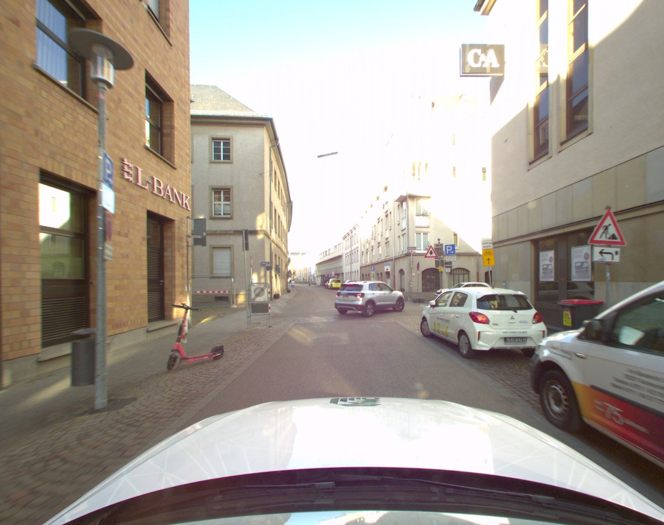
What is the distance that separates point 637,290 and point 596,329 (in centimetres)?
45

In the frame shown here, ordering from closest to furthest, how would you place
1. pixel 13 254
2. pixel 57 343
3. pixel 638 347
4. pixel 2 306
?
pixel 638 347 → pixel 2 306 → pixel 13 254 → pixel 57 343

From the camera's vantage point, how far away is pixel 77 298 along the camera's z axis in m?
6.77

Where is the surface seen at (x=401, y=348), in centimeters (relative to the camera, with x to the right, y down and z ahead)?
(161, 195, 684)

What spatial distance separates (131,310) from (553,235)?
11.4 metres

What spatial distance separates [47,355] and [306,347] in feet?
15.2

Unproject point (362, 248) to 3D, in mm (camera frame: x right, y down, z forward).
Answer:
(4534, -1846, 43710)

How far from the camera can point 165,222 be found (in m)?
10.2

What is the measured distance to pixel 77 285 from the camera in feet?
22.3

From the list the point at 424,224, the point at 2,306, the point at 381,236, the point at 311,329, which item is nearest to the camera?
the point at 2,306

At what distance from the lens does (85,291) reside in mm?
7025

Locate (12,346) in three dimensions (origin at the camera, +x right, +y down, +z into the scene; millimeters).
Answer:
(-4975, 1310, 5039)

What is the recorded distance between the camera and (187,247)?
10.7 metres

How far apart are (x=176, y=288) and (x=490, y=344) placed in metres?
9.24

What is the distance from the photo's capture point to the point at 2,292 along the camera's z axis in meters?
4.75

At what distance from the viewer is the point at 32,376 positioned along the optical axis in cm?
529

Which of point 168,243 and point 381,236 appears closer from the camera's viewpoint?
point 168,243

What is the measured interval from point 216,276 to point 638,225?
1844 cm

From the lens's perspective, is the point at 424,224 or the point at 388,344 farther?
the point at 424,224

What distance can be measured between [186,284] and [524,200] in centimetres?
1152

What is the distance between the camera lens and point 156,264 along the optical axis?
9739 millimetres

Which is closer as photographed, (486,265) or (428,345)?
(428,345)

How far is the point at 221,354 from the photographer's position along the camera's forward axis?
258 inches
